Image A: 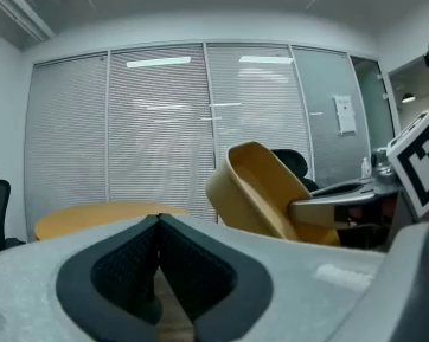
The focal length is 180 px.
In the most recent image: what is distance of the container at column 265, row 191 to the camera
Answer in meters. about 0.26m
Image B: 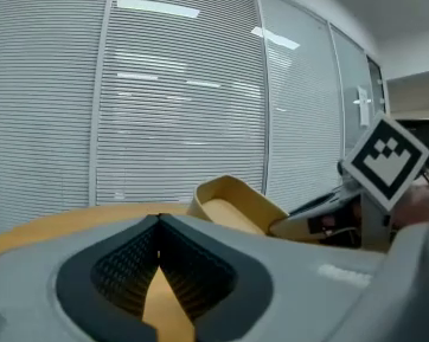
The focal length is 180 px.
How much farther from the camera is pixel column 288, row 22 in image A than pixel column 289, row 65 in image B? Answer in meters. 0.64m
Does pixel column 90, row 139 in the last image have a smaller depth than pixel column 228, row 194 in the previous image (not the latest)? nope
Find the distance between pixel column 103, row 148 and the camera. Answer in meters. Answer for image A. about 1.55m
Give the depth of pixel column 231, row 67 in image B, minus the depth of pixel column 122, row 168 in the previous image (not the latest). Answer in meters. -0.57m
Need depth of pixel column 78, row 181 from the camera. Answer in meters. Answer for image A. about 1.52m
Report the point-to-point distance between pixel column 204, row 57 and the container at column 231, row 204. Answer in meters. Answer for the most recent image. about 0.99m
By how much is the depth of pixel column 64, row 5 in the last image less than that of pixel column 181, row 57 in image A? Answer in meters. 1.17m
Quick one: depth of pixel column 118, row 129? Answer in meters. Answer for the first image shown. about 1.57m
